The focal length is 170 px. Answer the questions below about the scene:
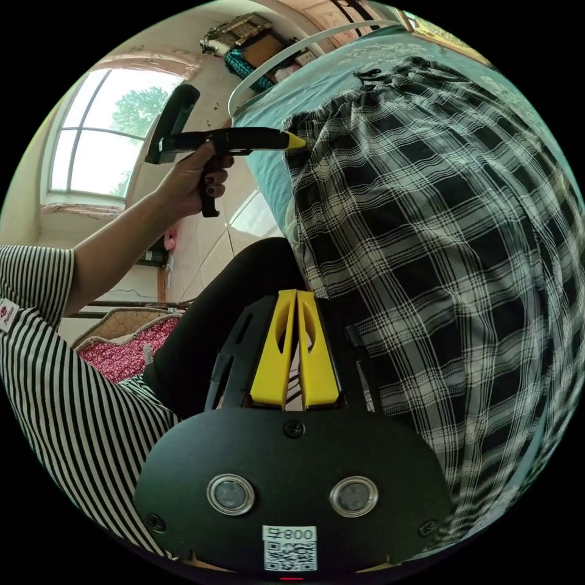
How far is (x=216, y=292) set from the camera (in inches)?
8.70

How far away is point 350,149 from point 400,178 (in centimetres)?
8.4

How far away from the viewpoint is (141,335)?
52.9 centimetres

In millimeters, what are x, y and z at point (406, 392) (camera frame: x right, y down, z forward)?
(117, 95, 134)

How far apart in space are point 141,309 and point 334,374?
3.101 ft

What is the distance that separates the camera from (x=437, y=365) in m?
0.12

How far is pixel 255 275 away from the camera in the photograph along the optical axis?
0.22 metres

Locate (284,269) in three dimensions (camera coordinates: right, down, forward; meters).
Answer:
(-0.008, -0.038, 0.224)

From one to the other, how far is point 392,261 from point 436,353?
98mm

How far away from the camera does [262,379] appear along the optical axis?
65 millimetres

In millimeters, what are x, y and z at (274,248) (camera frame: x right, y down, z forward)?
(-23, -70, 234)

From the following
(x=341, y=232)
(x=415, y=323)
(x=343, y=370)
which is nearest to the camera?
(x=343, y=370)

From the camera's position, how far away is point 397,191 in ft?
0.45

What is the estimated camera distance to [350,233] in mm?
170

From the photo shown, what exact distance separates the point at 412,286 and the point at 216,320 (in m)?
0.23

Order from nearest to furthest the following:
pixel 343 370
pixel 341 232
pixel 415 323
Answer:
pixel 343 370, pixel 415 323, pixel 341 232

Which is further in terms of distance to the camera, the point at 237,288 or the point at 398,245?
the point at 237,288

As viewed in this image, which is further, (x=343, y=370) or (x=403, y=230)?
(x=403, y=230)

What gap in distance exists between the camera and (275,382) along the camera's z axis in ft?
0.21

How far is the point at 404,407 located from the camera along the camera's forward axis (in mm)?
133

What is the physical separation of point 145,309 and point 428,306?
998 mm
